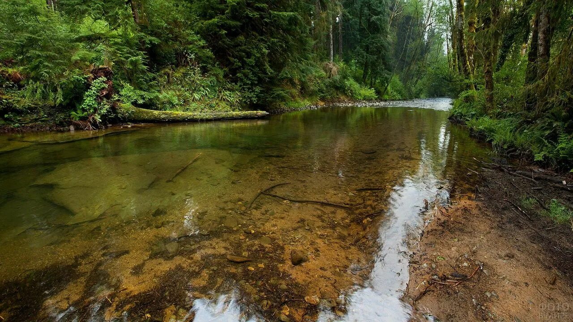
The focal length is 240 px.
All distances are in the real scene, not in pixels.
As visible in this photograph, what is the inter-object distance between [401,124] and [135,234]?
35.3 ft

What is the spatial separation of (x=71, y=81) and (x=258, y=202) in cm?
876

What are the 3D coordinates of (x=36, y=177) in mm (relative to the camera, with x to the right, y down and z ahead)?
(-4308, 281, 4199)

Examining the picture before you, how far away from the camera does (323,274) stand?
225 centimetres

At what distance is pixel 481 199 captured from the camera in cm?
356

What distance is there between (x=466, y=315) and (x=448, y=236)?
109cm

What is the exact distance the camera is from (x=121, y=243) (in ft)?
8.46

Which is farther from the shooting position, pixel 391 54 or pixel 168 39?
pixel 391 54

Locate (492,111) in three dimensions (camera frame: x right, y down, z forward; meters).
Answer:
(6.26, -1.50, 7.43)

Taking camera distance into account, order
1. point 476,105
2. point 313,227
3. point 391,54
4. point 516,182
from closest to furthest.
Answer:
1. point 313,227
2. point 516,182
3. point 476,105
4. point 391,54

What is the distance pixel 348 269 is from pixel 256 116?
35.9ft

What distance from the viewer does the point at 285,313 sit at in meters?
1.85

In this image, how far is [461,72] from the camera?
12602 mm

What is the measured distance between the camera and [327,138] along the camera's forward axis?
7.82 m

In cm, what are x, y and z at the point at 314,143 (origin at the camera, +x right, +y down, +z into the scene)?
(83, -52, 721)

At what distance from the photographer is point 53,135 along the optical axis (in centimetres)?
739

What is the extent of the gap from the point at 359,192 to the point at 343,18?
30.9m

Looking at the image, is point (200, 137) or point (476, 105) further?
point (476, 105)

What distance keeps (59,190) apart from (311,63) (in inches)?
566

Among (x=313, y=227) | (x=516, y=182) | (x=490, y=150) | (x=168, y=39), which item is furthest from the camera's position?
(x=168, y=39)

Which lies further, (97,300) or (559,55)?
(559,55)

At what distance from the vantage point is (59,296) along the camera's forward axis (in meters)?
1.92

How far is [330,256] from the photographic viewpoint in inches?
98.3
